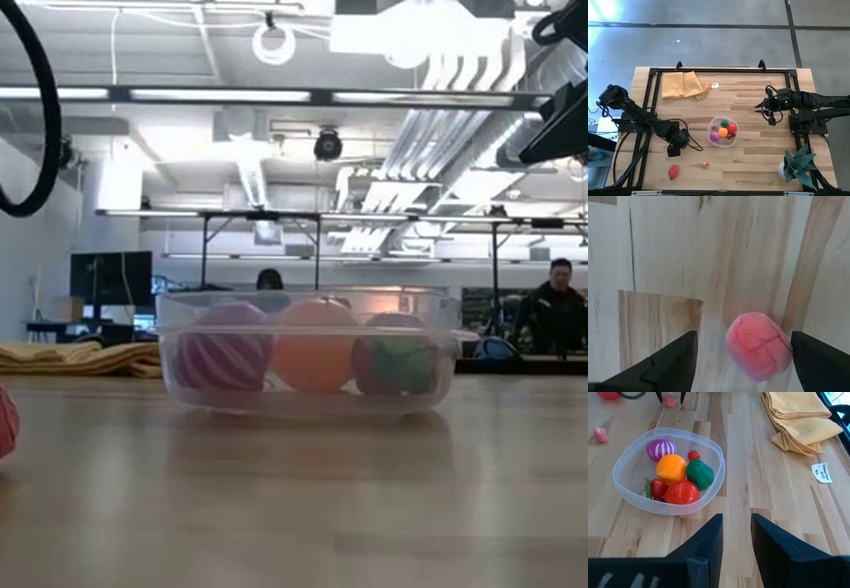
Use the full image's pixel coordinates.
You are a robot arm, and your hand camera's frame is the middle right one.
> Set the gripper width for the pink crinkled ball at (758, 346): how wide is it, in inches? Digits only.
1.0
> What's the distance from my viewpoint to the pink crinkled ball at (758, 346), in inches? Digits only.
3.7
